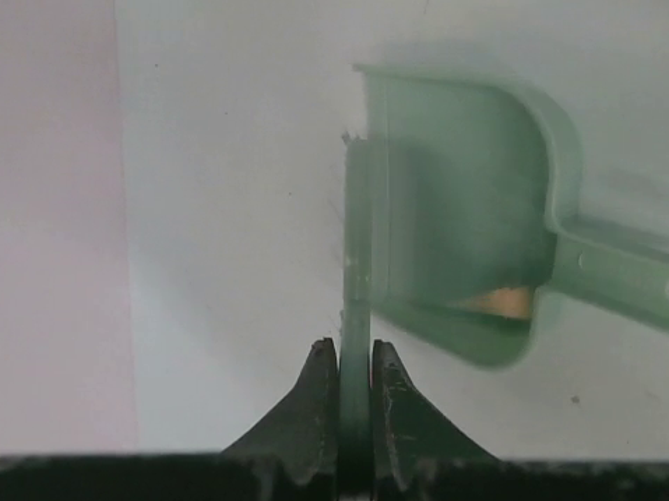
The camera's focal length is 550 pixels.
the point at [264, 53] camera distance: 0.35 meters.
real distance the point at [426, 168] to the point at [591, 62]: 0.10 meters.
distance from camera to the point at [591, 62]: 0.21 meters.
the point at [426, 168] distance from lens: 0.28 meters.
the point at [468, 162] z-depth: 0.26 meters.
measured depth of the point at [218, 191]: 0.43 meters.
proximity winner the point at [48, 133] vs the point at [305, 106]: The point at [305, 106].
3D distance between the point at [468, 162] and the point at [48, 133]: 0.38 meters.
